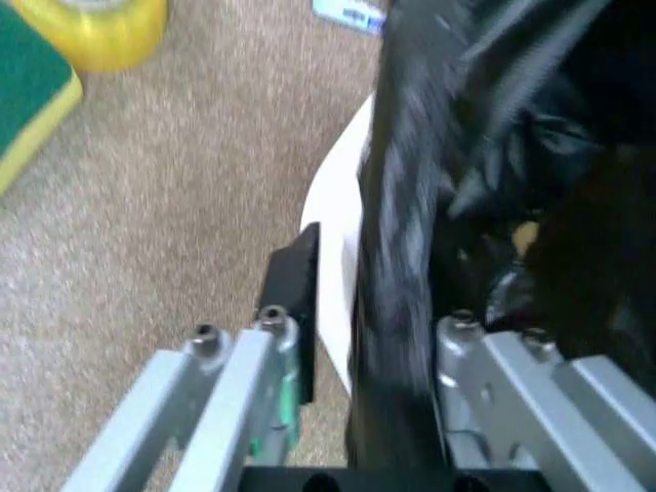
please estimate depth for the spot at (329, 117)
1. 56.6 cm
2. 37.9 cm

2

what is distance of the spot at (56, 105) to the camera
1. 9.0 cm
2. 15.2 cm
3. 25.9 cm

3

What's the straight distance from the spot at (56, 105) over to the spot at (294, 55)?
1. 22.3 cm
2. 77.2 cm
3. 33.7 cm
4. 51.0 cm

1

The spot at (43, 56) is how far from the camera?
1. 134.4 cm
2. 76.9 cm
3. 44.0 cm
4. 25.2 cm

4

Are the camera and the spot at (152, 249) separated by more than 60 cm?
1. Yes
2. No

2

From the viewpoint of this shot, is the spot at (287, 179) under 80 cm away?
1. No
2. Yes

2

